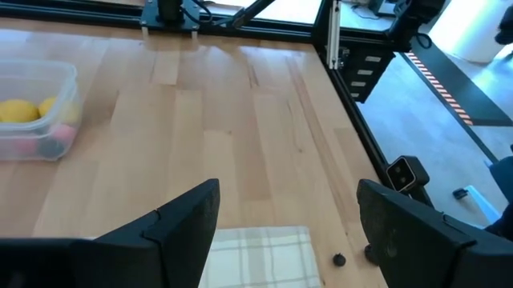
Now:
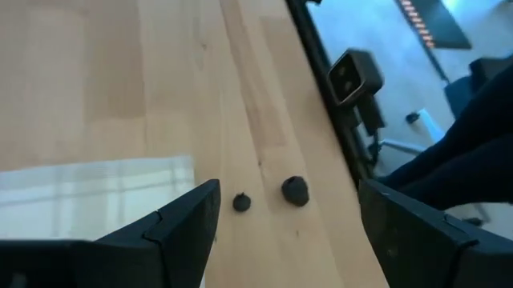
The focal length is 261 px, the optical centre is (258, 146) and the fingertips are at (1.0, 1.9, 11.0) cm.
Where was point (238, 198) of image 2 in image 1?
[336, 256]
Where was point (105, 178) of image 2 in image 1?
[261, 237]
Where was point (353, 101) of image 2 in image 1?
[408, 191]
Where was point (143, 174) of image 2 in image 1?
[281, 236]
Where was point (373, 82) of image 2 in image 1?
[422, 178]
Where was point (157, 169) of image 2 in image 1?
[289, 233]
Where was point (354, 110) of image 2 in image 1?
[409, 196]
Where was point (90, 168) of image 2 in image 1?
[252, 230]
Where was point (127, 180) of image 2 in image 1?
[273, 239]
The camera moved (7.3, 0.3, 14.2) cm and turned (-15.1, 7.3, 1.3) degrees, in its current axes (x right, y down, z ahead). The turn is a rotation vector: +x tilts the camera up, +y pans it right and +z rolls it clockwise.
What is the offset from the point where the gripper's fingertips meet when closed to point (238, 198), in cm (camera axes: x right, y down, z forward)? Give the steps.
In image 1: (336, 256)
Lens distortion: small
Corrected for the turn = (336, 256) rotated by (15.1, -7.3, -1.3) degrees = (298, 178)
Disparity in x = 298 - 238 = 60 px
Pixels from centre = 298 - 258 = 40 px
Depth = (focal length × move right - pixels from centre × move ahead) / disparity = (261 × 7.3 - 40 × 14.2) / 60 = (1905.3 - 568) / 60 = 1337.3 / 60 = 22.3 cm
Right of the camera = (x - centre x) × depth / focal length = (238 - 258) × 22.3 / 261 = -1.7 cm
Down from the camera = (y - centre y) × depth / focal length = (198 - 146) × 22.3 / 261 = 4.4 cm
From the fingertips = (right, down, depth) - fingertips = (-1.7, 4.4, 22.3) - (1.0, 1.9, 11.0) = (-2.7, 2.5, 11.3) cm
Would the fingertips close on that exact spot? no
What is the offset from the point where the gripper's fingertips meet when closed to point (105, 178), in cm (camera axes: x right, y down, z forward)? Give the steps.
In image 1: (261, 237)
Lens distortion: small
Corrected for the turn = (261, 237) rotated by (15.1, -7.3, -1.3) degrees = (229, 165)
Disparity in x = 229 - 105 = 124 px
Pixels from centre = 229 - 258 = -29 px
Depth = (focal length × move right - pixels from centre × move ahead) / disparity = (261 × 7.3 - (-29) × 14.2) / 124 = (1905.3 - (-411.8)) / 124 = 2317.1 / 124 = 18.7 cm
Right of the camera = (x - centre x) × depth / focal length = (105 - 258) × 18.7 / 261 = -11.0 cm
Down from the camera = (y - centre y) × depth / focal length = (178 - 146) × 18.7 / 261 = 2.3 cm
From the fingertips = (right, down, depth) - fingertips = (-11.0, 2.3, 18.7) - (1.0, 1.9, 11.0) = (-12.0, 0.4, 7.7) cm
Would the fingertips close on that exact spot? no
